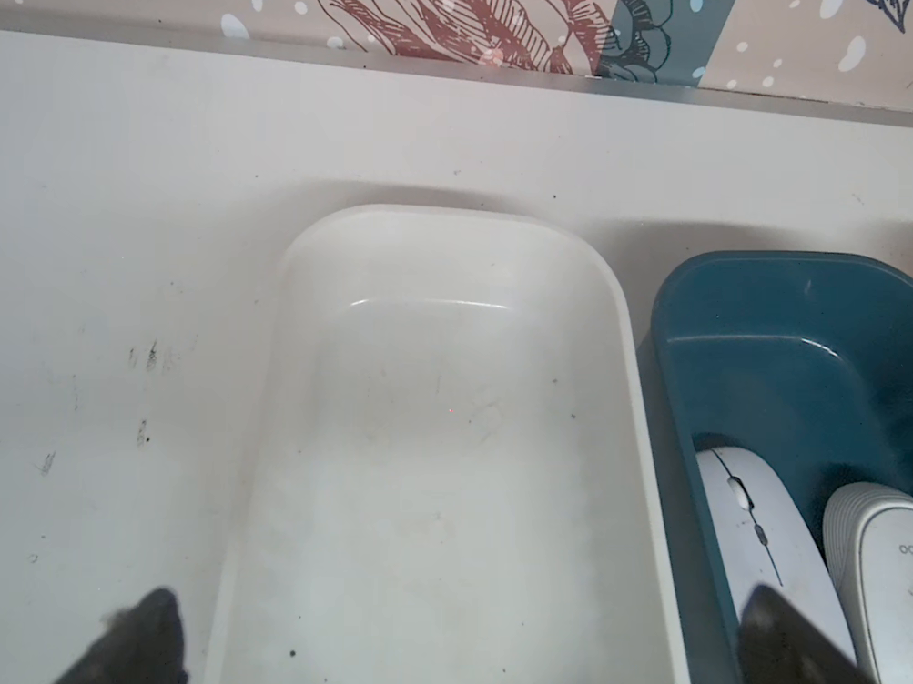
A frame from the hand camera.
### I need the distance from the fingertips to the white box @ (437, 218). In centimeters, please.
22.1cm

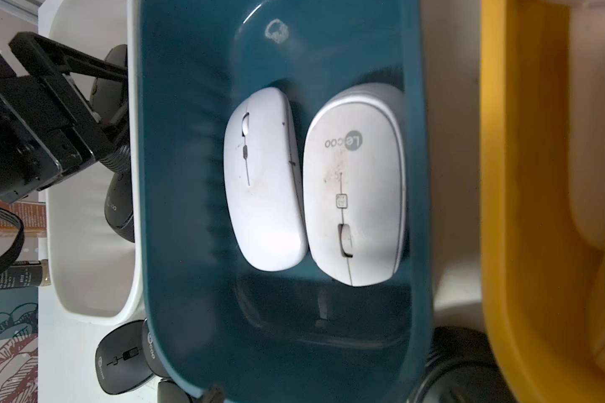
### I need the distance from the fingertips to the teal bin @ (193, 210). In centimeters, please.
14.9cm

